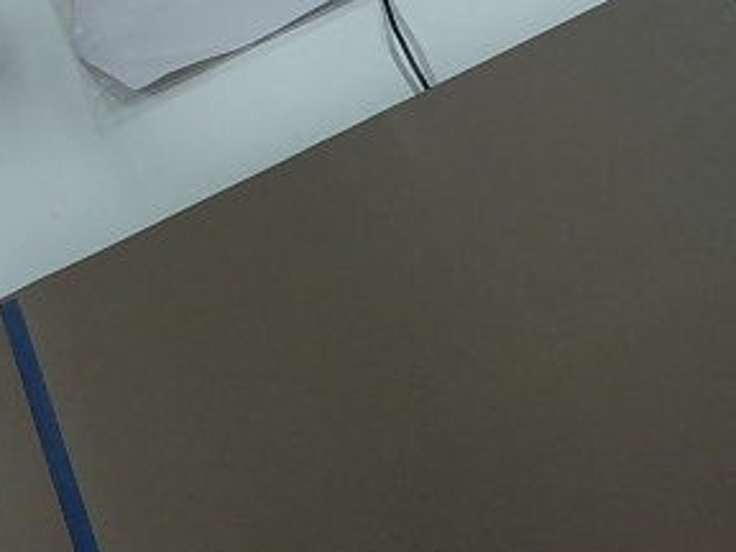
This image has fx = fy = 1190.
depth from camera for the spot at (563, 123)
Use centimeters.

58.4 centimeters

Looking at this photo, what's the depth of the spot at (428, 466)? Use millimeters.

526 millimeters

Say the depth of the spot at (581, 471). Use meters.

0.512 meters

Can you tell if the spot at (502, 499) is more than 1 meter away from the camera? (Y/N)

N

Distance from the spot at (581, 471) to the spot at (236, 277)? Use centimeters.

18.9 centimeters

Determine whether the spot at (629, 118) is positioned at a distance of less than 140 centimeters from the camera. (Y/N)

Y

